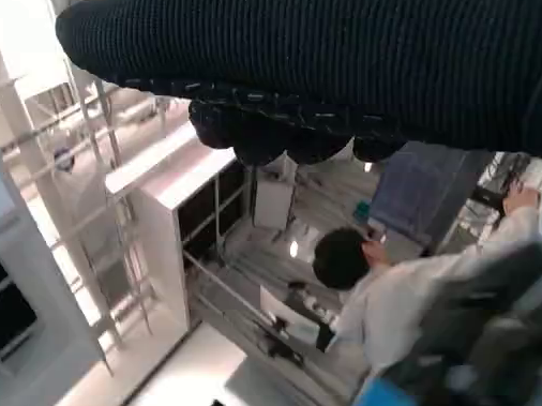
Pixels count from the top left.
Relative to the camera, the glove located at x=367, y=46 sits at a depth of 2.4 inches.
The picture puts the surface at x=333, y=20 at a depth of 2.4 inches.
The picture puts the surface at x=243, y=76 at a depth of 2.7 inches.
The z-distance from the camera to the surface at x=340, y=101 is 2.6 inches.
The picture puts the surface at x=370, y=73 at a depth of 2.4 inches.
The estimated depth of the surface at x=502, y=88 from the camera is 2.2 inches.
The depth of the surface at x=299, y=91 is 2.6 inches.
